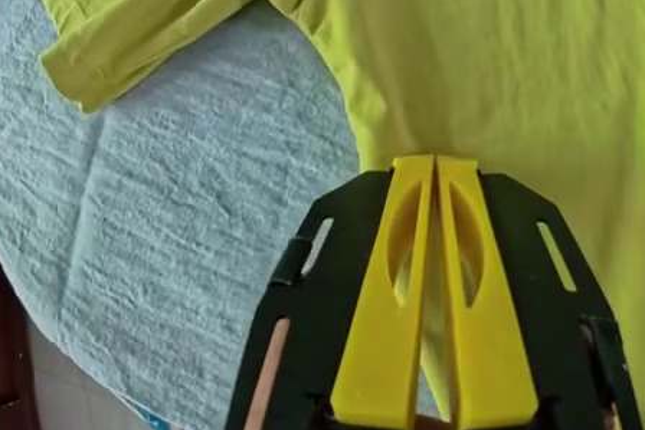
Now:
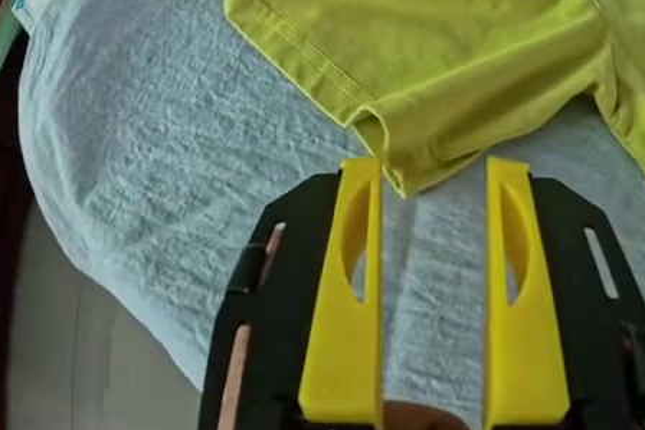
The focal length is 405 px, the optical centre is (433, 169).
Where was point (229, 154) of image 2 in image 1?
[15, 90]
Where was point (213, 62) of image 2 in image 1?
[19, 16]
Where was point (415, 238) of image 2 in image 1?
[98, 149]
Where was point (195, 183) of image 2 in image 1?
out of view
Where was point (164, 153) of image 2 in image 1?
out of view
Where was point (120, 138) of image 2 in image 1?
out of view
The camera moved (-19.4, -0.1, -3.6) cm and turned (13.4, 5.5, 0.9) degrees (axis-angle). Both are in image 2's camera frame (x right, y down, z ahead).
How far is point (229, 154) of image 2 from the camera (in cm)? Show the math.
Match in image 1: (15, 90)
Lens distortion: too large to triangulate
Depth by eye ≈ 19.8 cm
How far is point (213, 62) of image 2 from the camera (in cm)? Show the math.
Match in image 1: (19, 16)
Lens distortion: too large to triangulate
Depth by eye ≈ 21.6 cm
